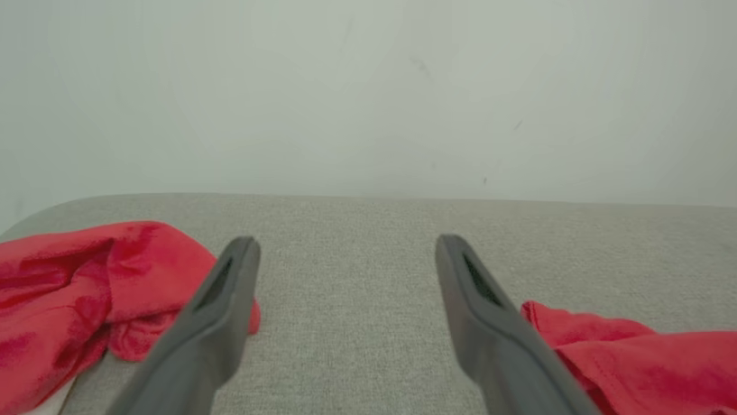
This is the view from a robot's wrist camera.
nearer of the surface at x=502, y=408 and the surface at x=96, y=103 ... surface at x=502, y=408
est. distance the surface at x=130, y=69 to the surface at x=502, y=408 (meters) ... 0.661
the surface at x=130, y=166 z-depth (meters) ... 0.659
camera range to the surface at x=390, y=67 (meters) ... 0.624
the surface at x=130, y=69 camera range (meters) ... 0.586
the surface at x=283, y=76 distance from viewpoint (meters) ... 0.614
the surface at x=313, y=234 camera depth (meters) ... 0.363
